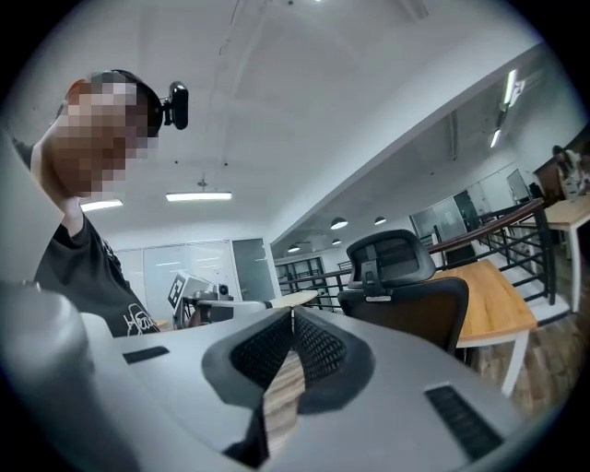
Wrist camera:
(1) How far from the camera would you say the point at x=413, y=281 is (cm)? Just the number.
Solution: 35.5
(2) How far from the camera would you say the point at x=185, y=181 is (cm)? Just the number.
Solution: 277.8
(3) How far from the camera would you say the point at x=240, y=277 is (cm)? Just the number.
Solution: 346.4
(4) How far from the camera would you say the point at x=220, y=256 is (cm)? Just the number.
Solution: 340.1
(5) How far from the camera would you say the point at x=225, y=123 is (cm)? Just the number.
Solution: 191.6
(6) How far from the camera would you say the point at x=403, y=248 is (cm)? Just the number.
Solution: 40.5
